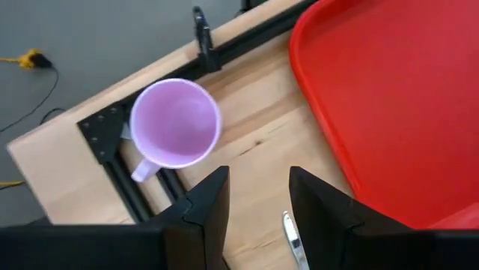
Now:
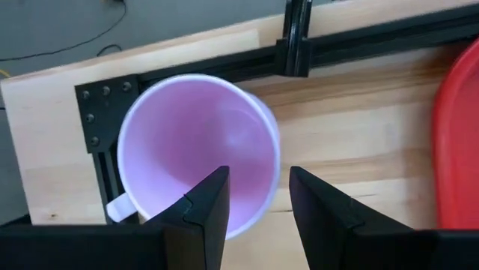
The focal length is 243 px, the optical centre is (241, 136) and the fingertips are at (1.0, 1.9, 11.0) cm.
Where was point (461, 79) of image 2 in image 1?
[297, 40]
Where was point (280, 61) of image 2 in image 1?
[203, 65]
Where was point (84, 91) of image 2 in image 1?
[84, 124]
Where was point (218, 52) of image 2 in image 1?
[165, 72]
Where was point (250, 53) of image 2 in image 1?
[185, 66]
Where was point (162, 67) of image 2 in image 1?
[131, 93]
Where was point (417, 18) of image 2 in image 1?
[265, 22]
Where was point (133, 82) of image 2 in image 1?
[117, 106]
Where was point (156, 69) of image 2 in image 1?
[128, 95]
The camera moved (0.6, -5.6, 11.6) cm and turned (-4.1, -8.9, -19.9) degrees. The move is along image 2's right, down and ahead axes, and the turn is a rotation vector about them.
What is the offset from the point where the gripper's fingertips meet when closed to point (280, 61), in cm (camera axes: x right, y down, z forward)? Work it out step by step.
Same point in image 1: (203, 65)
Lens distortion: small, but the point shifts too little to triangulate reliably
Estimated depth ≈ 16.7 cm
Right of the camera = (x - centre x) · depth / focal length = (280 - 241) · 16.7 / 243 = 2.7 cm
Down from the camera = (y - centre y) · depth / focal length = (61 - 136) · 16.7 / 243 = -5.2 cm
From the fingertips = (right, down, depth) - fingertips = (2.7, -5.2, 16.7) - (1.0, 1.9, 11.0) = (1.7, -7.1, 5.7) cm
Between the fingers? no
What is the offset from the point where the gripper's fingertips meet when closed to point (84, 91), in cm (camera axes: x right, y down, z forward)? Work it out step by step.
Same point in image 1: (84, 124)
Lens distortion: small
Corrected for the turn = (84, 124) rotated by (4.1, 8.9, 19.9) degrees = (146, 65)
Disparity in x = 146 - 84 = 62 px
Pixels from centre = 146 - 241 = -95 px
Depth = (focal length · move right - pixels from centre · move ahead) / disparity = (243 · 0.6 - (-95) · 11.6) / 62 = (145.8 - (-1102)) / 62 = 1247.8 / 62 = 20.1 cm
Right of the camera ≈ -13.1 cm
Down from the camera ≈ -3.8 cm
From the fingertips = (right, down, depth) - fingertips = (-13.1, -3.8, 20.1) - (1.0, 1.9, 11.0) = (-14.1, -5.7, 9.1) cm
Between the fingers? no
